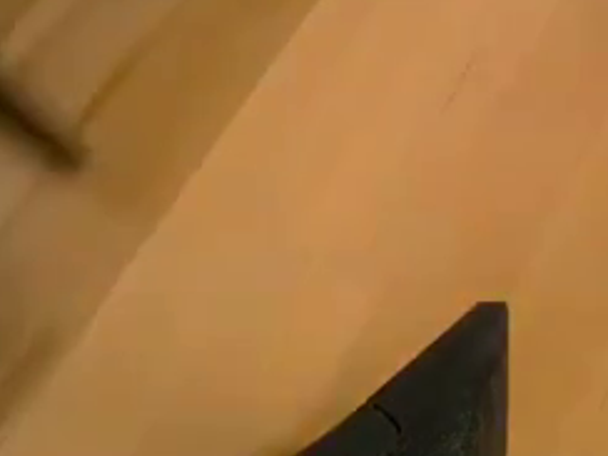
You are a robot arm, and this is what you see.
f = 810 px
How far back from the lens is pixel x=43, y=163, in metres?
~0.356 metres
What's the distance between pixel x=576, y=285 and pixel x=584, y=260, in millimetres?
~12 millimetres
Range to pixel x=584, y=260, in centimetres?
~34.8 centimetres
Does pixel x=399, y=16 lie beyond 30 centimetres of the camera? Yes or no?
Yes
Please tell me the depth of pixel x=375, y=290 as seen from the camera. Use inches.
~13.7 inches
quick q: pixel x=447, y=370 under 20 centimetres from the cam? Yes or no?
Yes
